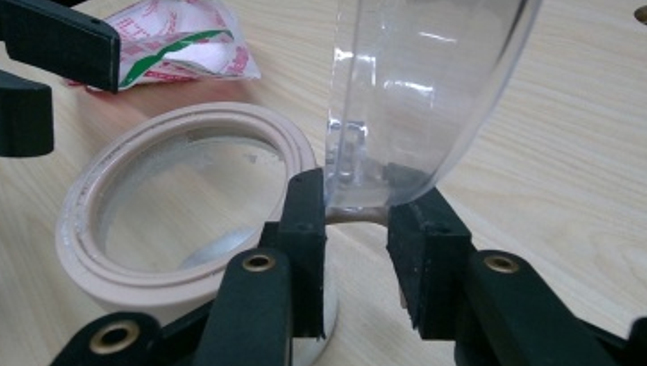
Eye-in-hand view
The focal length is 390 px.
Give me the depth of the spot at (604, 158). It's roughly 22.8 cm from the lens.
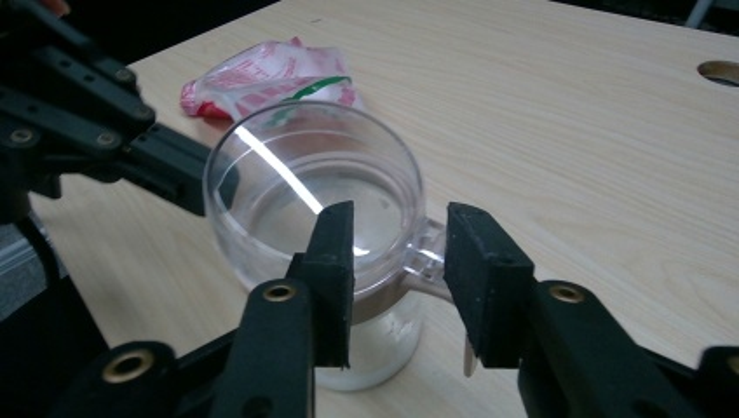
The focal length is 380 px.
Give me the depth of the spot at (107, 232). It's roughly 28.4 cm from the lens.
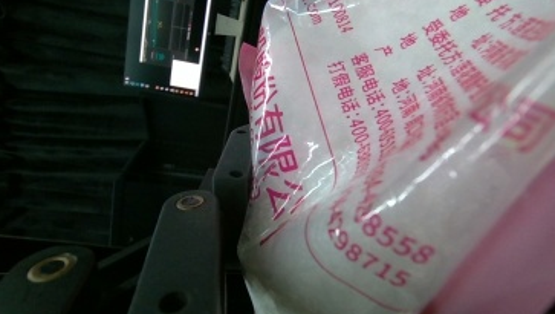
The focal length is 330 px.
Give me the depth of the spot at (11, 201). It's roughly 225.4 cm from the lens.
